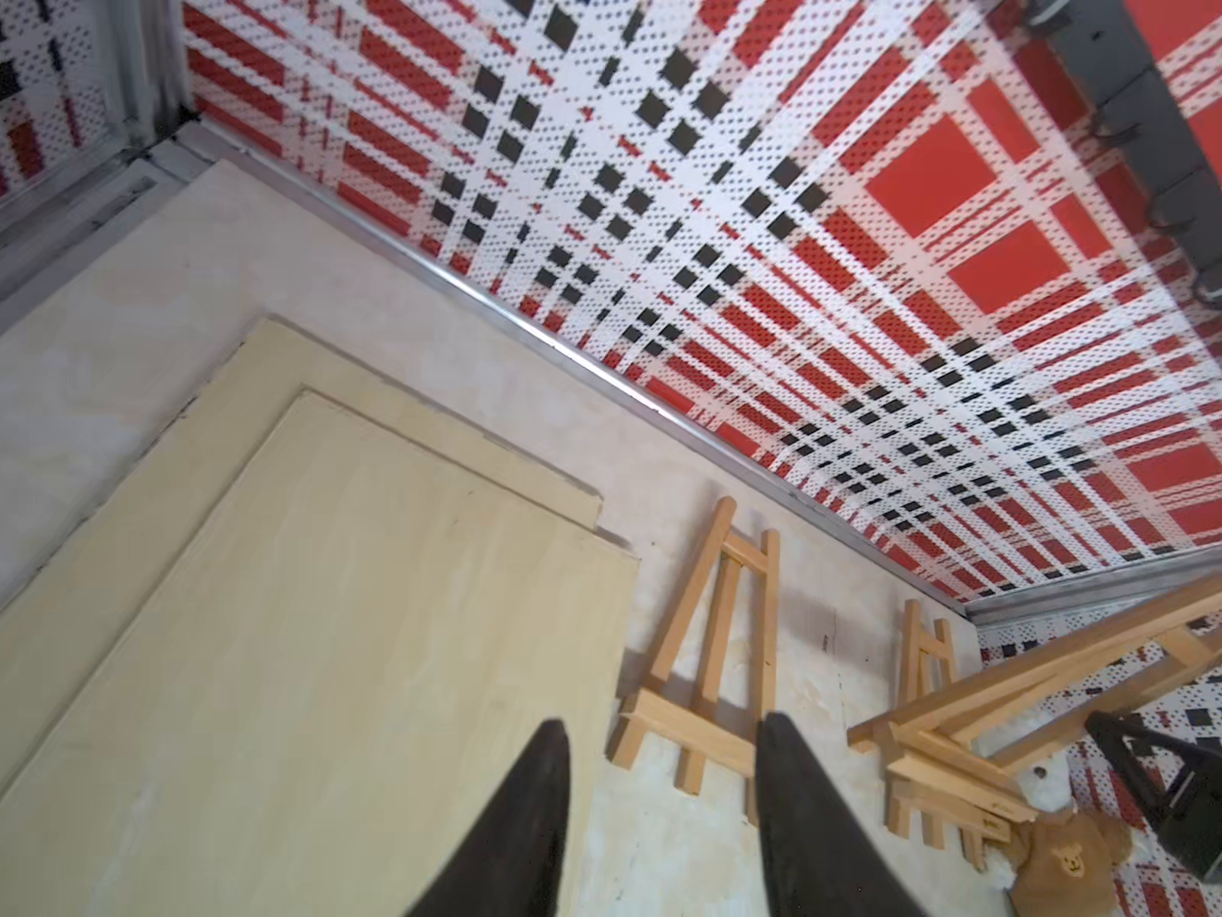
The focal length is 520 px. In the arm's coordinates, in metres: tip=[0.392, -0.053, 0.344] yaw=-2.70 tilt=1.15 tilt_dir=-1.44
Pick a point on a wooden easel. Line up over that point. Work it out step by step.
Wooden easel: pixel (646, 711)
Where the gripper would land: (365, 794)
Error right in the picture ≈ 0.187 m
Error up in the picture ≈ 0.056 m
Picture right, in the arm's axes = (cos(yaw), sin(yaw)) = (cos(-2.70), sin(-2.70)) = (-0.904, -0.427)
Picture up, in the arm's axes = (-sin(yaw), cos(yaw)) = (0.427, -0.904)
Move = error right × picture right + error up × picture up = 0.187 × (-0.904, -0.427) + 0.056 × (0.427, -0.904) = (-0.145, -0.130) m
New position = tip + move = (0.392, -0.053) + (-0.145, -0.130) = (0.247, -0.183) m
Distance to move = √((-0.145)² + (-0.130)²) = 0.195 m
Lined up to begin with (within 0.02 m)? 0.195 ≥ 0.02, so no
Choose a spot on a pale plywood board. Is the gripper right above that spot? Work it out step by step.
Pale plywood board: pixel (279, 753)
Where the gripper would land: (365, 794)
Error right in the picture ≈ -0.050 m
Error up in the picture ≈ 0.018 m
Picture right, in the arm's axes = (cos(yaw), sin(yaw)) = (cos(-2.70), sin(-2.70)) = (-0.904, -0.427)
Picture up, in the arm's axes = (-sin(yaw), cos(yaw)) = (0.427, -0.904)
Move = error right × picture right + error up × picture up = -0.050 × (-0.904, -0.427) + 0.018 × (0.427, -0.904) = (0.053, 0.005) m
New position = tip + move = (0.392, -0.053) + (0.053, 0.005) = (0.445, -0.048) m
Distance to move = √(0.053² + 0.005²) = 0.053 m
Lined up (within 0.02 m)? 0.053 ≥ 0.02, so no
